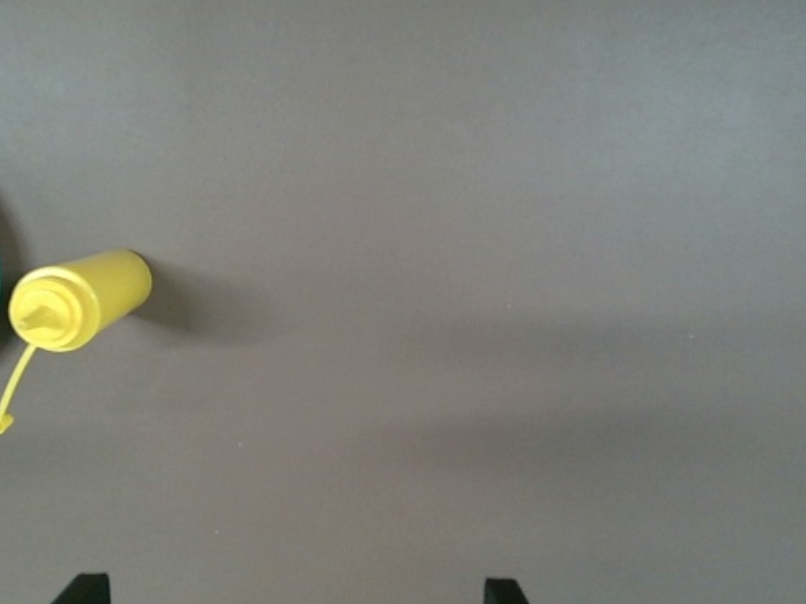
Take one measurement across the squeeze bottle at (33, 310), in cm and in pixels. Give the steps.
Physical size ≈ 4.4 cm
Edges: (13, 288), (71, 351)
Apparent size = √((71 − 13)² + (351 − 288)²) = 86 px
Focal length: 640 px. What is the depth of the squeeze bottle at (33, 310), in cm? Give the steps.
Depth = focal length × physical size ÷ apparent size = 640 × 4.4 ÷ 86 = 32.7 cm
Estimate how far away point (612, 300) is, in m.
0.506
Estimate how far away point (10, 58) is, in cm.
43.8
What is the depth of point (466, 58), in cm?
45.4
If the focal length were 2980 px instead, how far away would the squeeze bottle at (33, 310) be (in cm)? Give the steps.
Depth = focal length × physical size ÷ apparent size = 2980 × 4.4 ÷ 86 = 152.5 cm
